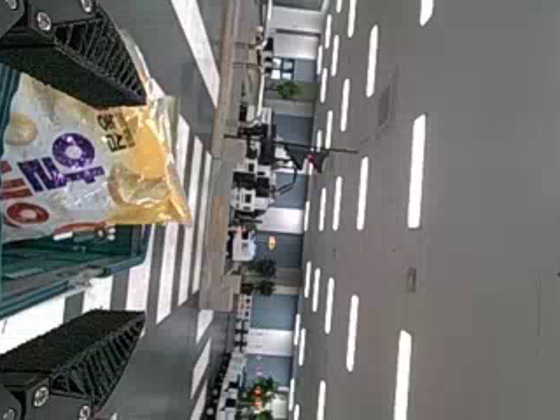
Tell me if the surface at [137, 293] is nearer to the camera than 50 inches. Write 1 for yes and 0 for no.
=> 0
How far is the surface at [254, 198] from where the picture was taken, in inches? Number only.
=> 381.7
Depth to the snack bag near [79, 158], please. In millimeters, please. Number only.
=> 281
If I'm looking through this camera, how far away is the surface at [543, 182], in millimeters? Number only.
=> 2278
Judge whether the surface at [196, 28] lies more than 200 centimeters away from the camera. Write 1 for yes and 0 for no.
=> 1
